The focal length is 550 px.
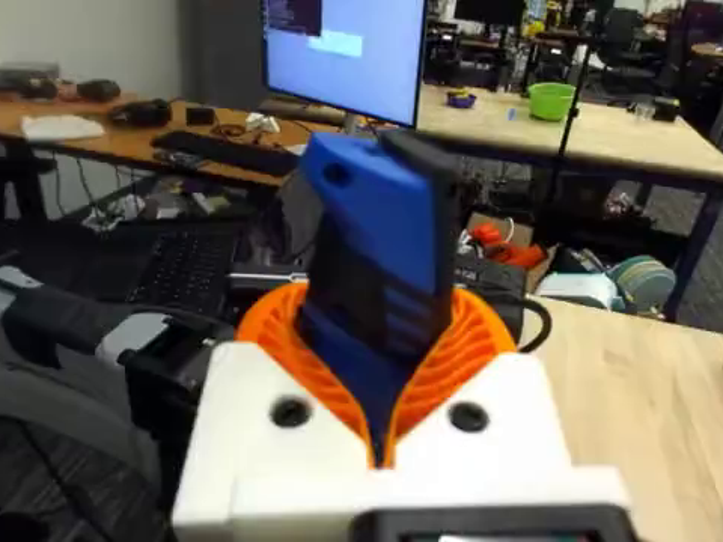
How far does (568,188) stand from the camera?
2707 millimetres

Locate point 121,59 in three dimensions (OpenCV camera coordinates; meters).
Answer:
(-1.283, -1.133, 2.922)

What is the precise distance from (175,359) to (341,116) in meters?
1.878

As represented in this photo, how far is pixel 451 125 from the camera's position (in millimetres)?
2341

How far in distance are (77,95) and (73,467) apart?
1342 mm

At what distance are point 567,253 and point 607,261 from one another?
4.099 feet

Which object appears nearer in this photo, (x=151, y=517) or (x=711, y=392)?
(x=711, y=392)

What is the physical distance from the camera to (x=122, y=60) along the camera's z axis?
2.935 meters

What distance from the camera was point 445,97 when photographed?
2827 millimetres

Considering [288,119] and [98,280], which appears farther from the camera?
[288,119]

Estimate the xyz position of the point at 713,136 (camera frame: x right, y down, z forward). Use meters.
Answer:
(3.228, -1.240, 5.039)

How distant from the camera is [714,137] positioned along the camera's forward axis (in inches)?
196.84

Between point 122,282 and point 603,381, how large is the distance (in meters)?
0.697

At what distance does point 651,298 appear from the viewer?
1096 mm

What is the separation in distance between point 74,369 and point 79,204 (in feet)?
9.436

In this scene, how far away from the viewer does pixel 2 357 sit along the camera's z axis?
0.430 meters

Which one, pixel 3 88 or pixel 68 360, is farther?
pixel 3 88

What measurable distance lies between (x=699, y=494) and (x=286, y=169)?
128.8 cm

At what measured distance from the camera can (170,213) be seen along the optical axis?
3.049m

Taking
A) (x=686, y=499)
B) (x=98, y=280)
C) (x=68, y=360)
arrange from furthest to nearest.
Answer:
(x=98, y=280) → (x=686, y=499) → (x=68, y=360)

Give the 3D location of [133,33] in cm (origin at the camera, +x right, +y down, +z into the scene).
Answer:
(-124.8, -130.0, 298.9)

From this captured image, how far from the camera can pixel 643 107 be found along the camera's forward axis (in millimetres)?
2798

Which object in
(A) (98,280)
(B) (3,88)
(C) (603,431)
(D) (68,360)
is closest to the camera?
(D) (68,360)
